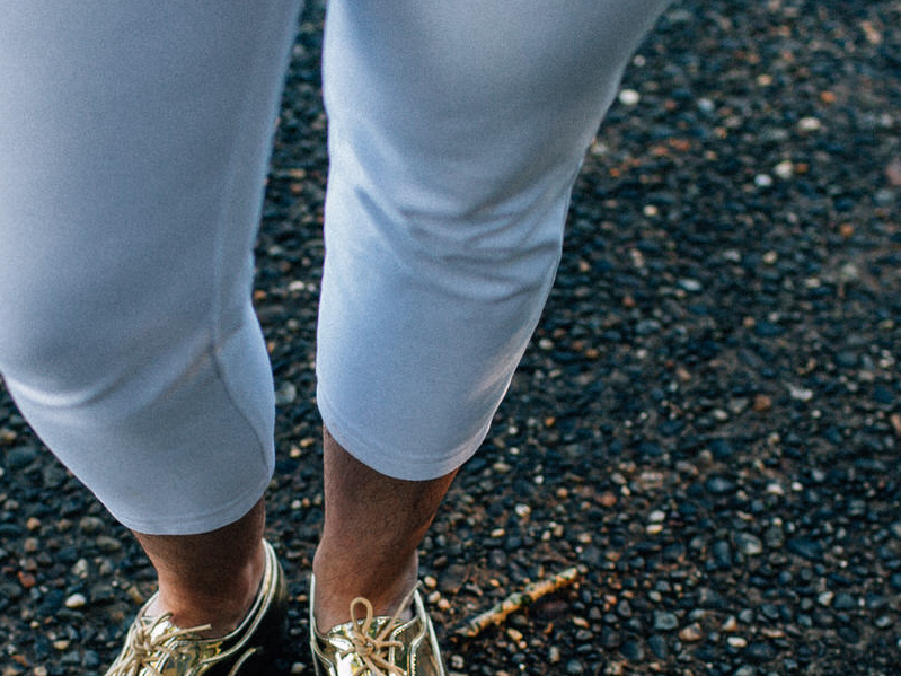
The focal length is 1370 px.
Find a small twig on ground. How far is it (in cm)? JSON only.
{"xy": [517, 603], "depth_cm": 87.4}
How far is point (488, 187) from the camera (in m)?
0.524
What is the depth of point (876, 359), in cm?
102.1
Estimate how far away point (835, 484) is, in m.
0.944
